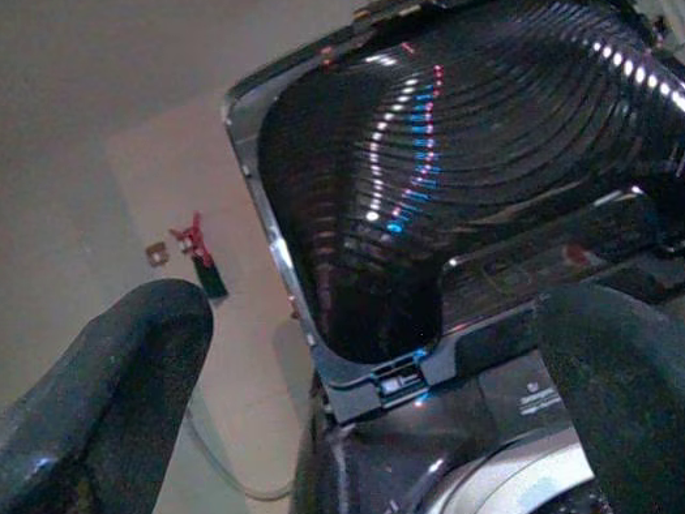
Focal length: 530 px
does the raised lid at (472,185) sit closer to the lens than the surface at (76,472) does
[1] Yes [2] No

2

